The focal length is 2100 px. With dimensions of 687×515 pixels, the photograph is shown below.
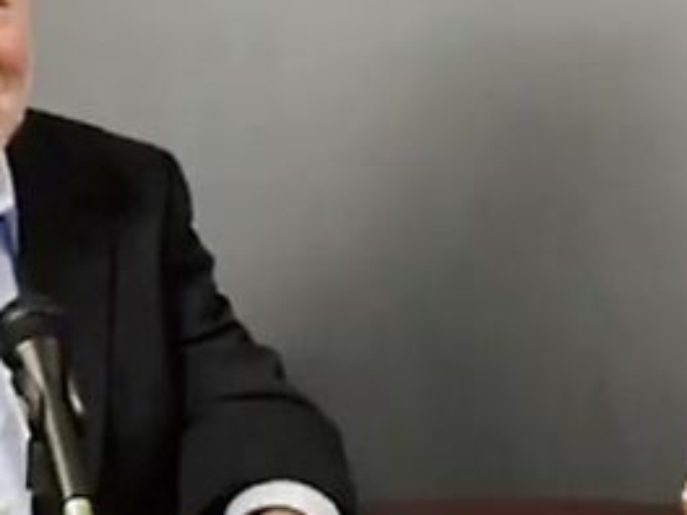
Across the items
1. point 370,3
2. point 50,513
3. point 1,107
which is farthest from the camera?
point 370,3

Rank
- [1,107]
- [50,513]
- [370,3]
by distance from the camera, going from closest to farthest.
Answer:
[50,513]
[1,107]
[370,3]

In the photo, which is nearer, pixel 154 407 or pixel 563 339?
pixel 154 407

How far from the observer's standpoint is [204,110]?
262 centimetres

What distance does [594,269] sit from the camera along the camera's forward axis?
104 inches

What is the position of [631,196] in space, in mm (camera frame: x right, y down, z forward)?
(360, -77, 2618)

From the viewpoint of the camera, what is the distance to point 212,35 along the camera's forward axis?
2593 mm

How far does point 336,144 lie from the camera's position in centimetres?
263

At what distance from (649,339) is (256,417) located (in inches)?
32.3

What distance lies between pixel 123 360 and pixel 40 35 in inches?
27.0

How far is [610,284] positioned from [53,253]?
87cm

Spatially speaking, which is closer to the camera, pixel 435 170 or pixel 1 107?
pixel 1 107

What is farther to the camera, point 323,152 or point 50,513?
point 323,152

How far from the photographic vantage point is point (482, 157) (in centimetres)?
263

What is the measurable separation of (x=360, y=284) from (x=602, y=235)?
0.31 m

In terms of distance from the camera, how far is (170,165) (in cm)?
215

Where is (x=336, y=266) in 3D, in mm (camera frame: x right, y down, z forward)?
(-8, 12, 2674)

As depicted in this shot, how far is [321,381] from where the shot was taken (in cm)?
272

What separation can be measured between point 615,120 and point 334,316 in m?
0.44

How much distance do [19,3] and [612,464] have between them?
110 cm

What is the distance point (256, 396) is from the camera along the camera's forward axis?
2.05 meters

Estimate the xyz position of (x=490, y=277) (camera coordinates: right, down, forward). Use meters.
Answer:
(0.19, 0.02, 2.67)

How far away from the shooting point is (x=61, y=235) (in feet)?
6.77
